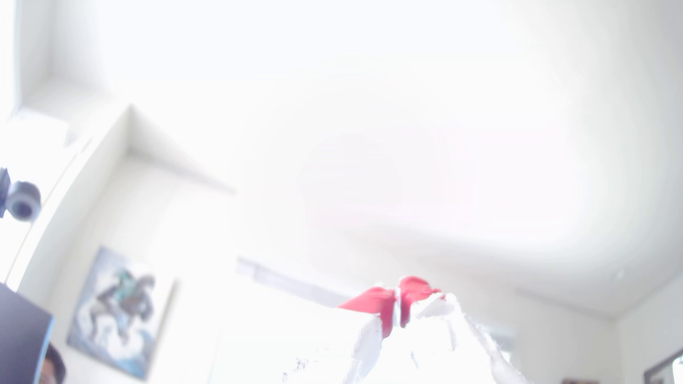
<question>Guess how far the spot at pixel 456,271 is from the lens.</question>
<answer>70.4 in.</answer>
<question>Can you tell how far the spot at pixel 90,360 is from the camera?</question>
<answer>39.7 in.</answer>
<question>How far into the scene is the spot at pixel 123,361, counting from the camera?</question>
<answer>41.6 in.</answer>
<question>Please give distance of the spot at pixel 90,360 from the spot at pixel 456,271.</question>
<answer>57.9 in.</answer>
